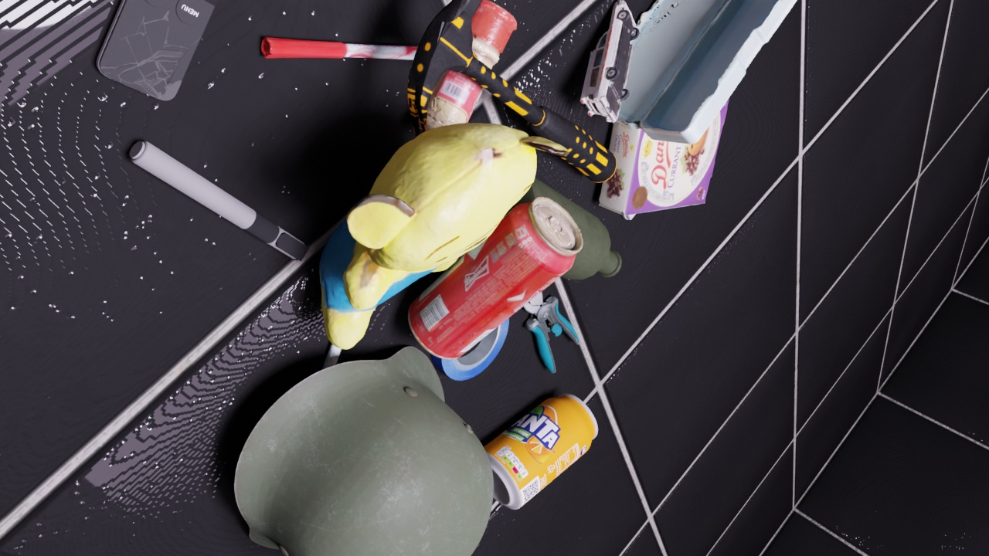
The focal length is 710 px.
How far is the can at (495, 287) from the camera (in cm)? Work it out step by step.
Edges: (423, 349), (569, 213)
Actual size ≈ 16.9 cm
Apparent size = √((569 − 423)² + (349 − 213)²) = 200 px
Distance from the camera = focal length × actual size ÷ apparent size = 710 × 16.9 ÷ 200 = 60.0 cm
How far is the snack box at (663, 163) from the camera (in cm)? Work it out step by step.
Edges: (599, 205), (726, 106)
Actual size ≈ 17.5 cm
Apparent size = √((726 − 599)² + (205 − 106)²) = 161 px
Distance from the camera = focal length × actual size ÷ apparent size = 710 × 17.5 ÷ 161 = 77.2 cm
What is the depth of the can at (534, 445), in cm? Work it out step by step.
Edges: (494, 498), (594, 417)
Actual size ≈ 15.3 cm
Apparent size = √((594 − 494)² + (498 − 417)²) = 129 px
Distance from the camera = focal length × actual size ÷ apparent size = 710 × 15.3 ÷ 129 = 84.2 cm
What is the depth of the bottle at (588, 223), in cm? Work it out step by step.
Edges: (536, 179), (594, 275)
Actual size ≈ 11.1 cm
Apparent size = √((594 − 536)² + (275 − 179)²) = 112 px
Distance from the camera = focal length × actual size ÷ apparent size = 710 × 11.1 ÷ 112 = 70.4 cm
